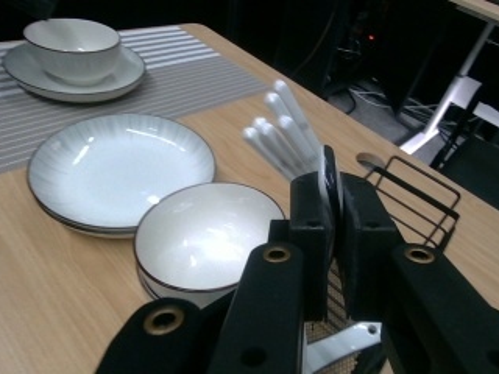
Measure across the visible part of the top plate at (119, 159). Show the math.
Actual size ≈ 17.5 cm
Opposite edges: (49, 212), (181, 126)
Apparent size = √((181 - 49)² + (212 - 126)²) = 158 px
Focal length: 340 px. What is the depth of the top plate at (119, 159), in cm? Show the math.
Depth = focal length × actual size / apparent size = 340 × 17.5 / 158 = 37.7 cm
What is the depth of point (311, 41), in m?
1.587
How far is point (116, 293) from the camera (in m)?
0.298
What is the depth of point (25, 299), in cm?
27.7
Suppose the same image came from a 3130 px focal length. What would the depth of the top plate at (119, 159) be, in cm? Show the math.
Depth = focal length × actual size / apparent size = 3130 × 17.5 / 158 = 346.7 cm
